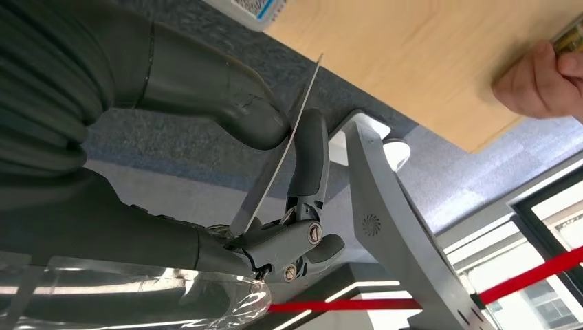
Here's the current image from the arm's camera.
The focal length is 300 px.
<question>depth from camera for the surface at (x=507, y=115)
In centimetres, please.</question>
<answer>43.0 cm</answer>
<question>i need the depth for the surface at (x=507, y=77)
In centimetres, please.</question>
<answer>35.5 cm</answer>
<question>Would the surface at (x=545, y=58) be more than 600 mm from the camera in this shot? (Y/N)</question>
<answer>N</answer>
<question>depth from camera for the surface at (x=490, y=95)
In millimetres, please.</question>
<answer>390 mm</answer>
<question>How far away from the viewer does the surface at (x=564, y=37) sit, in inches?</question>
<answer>13.2 in</answer>
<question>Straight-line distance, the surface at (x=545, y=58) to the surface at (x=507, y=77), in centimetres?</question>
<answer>3.9 cm</answer>
